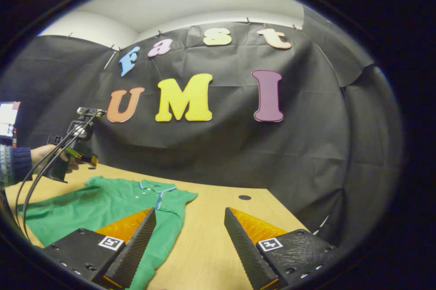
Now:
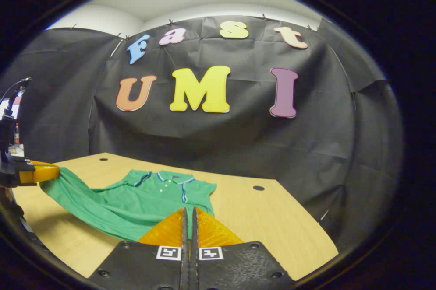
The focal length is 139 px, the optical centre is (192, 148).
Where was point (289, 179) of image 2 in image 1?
[281, 188]
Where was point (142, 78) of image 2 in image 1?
[131, 90]
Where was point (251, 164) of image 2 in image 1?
[238, 173]
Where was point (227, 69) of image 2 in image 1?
[209, 76]
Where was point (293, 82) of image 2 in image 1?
[277, 84]
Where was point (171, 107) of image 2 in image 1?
[157, 118]
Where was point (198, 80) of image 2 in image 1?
[182, 90]
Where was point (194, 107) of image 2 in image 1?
[178, 117]
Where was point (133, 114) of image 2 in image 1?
[122, 126]
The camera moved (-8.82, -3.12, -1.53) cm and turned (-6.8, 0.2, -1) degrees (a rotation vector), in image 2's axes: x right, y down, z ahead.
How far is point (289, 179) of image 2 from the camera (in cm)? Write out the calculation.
In image 1: (281, 188)
Lens distortion: too large to triangulate
Depth by eye ~ 60.5 cm
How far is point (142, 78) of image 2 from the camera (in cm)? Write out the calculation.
In image 1: (131, 90)
Lens distortion: too large to triangulate
Depth by eye ~ 82.6 cm
